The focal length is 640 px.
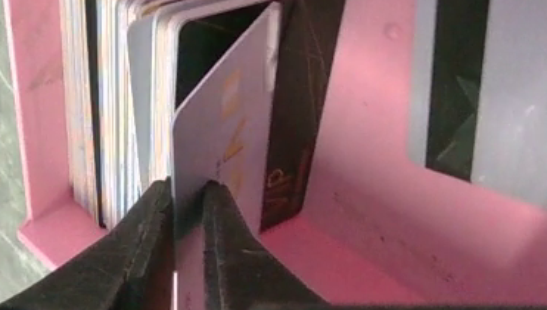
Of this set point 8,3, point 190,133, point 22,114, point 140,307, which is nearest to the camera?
point 140,307

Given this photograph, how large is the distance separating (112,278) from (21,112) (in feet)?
0.346

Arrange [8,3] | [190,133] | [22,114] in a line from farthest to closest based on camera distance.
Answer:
[22,114] > [8,3] > [190,133]

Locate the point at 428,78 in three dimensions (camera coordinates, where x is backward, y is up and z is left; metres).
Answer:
(-0.169, 0.020, -0.040)

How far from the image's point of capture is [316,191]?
21.4cm

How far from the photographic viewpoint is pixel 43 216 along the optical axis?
7.91 inches

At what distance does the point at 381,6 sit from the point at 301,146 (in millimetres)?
51

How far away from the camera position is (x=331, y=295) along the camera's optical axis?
0.658ft

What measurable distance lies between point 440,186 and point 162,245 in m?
0.099

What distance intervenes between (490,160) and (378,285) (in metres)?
0.060

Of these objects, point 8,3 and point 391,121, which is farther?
point 391,121

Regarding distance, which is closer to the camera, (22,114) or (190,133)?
(190,133)

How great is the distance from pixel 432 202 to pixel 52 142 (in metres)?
0.113

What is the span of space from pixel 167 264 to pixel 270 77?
6.9 centimetres

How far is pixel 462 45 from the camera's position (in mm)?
159

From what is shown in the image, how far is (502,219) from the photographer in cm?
17.8

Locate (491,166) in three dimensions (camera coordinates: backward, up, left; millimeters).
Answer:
(-170, -3, -55)

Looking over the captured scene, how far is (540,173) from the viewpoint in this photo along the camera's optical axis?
163 mm

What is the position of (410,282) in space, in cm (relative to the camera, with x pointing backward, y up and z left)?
(-20.7, -3.9, -4.2)

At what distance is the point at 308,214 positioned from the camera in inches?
8.66

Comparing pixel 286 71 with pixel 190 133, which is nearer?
pixel 190 133

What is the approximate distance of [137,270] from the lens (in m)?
0.090

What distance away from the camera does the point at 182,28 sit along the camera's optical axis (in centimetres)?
14.1
